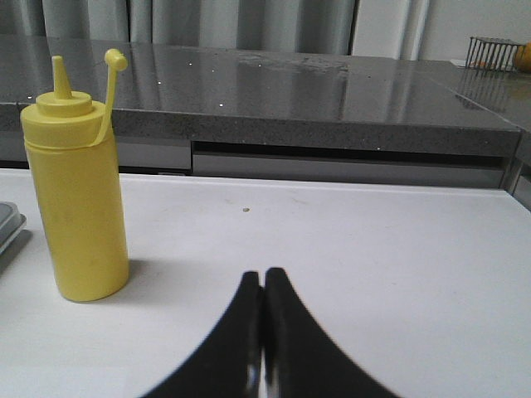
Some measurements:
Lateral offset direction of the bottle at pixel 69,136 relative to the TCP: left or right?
My answer: left.

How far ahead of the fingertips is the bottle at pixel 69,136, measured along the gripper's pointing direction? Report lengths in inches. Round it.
Close to 7 in.

